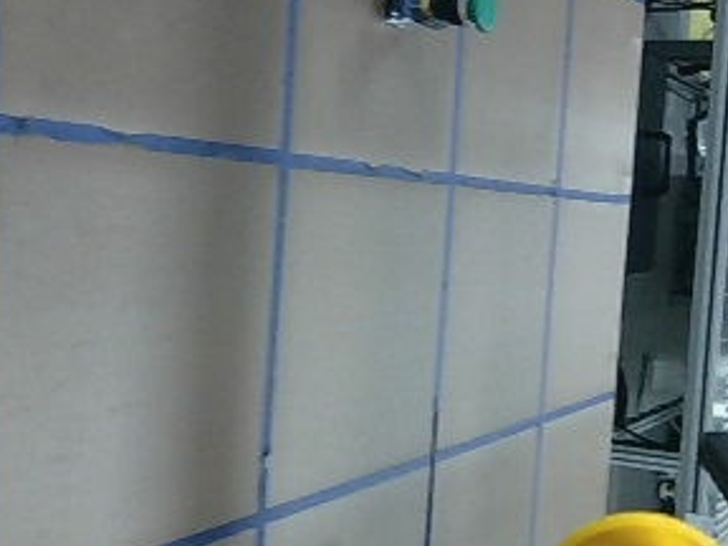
- Which one is less deep in the scene, point <54, 21> or point <400, 175>? Use a full sentence.
- Between point <54, 21> and point <400, 175>, the one more in the foreground is point <54, 21>.
- What's the distance from my viewpoint to point <408, 332>? Use a full sentence.
- The z-distance from the camera to point <408, 332> is 0.956 meters.
- ok so point <36, 221> and point <393, 332>, which one is further away from the camera in this shot
Use a full sentence.
- Between point <36, 221> and point <393, 332>, the more distant from the lens is point <393, 332>.
- Range to point <89, 377>? Use a full sentence.
- Point <89, 377> is at a depth of 0.659 meters.
- Please verify whether the lens is less than 0.9 meters from point <557, 357>.
- No
- Estimate the real-world distance between point <89, 377> and point <36, 221>. Use a full sentence.
- The real-world distance between point <89, 377> and point <36, 221> is approximately 0.093 meters.
- Say how far point <400, 175> is from point <557, 357>. Tell me briefly.
- Straight-line distance, point <400, 175> to point <557, 357>: 0.399 meters.
